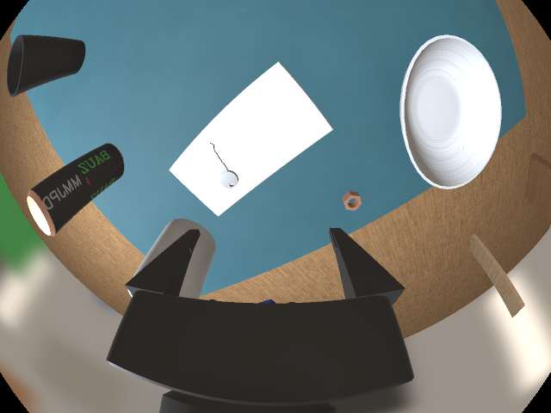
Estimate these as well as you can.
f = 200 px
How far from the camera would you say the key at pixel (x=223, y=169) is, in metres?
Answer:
0.182 metres.
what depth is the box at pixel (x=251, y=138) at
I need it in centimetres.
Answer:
16.9 centimetres.
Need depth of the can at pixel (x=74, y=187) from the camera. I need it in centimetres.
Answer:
12.5 centimetres.
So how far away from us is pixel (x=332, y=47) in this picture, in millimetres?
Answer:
138 millimetres.
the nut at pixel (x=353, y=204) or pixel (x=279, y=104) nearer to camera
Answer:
Pixel (x=279, y=104).
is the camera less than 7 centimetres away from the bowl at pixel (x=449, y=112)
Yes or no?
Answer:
No.
